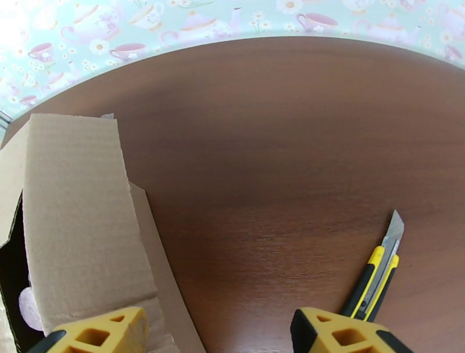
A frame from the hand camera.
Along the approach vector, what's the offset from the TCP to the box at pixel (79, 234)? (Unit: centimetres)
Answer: 2.4
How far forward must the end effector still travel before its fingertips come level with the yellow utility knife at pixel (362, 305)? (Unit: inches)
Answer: 2.0
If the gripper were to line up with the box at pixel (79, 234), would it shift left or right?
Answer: left
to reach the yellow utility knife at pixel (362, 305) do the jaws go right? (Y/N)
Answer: Y
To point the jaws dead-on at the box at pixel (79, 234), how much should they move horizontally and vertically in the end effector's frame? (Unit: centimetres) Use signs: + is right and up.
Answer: [-7.2, 2.1]
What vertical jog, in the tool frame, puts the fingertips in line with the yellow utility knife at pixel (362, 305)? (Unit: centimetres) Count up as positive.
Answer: -8.0
